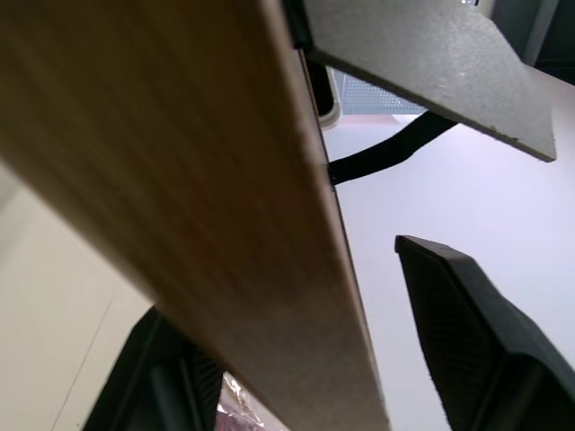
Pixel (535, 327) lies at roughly 6 centimetres from the camera.
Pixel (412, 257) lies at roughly 9 centimetres from the camera.
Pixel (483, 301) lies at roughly 6 centimetres from the camera.
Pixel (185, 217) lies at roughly 6 centimetres from the camera.
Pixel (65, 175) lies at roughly 5 centimetres from the camera.
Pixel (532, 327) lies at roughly 6 centimetres from the camera.
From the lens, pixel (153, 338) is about 7 centimetres away.
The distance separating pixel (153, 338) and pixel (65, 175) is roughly 3 centimetres.
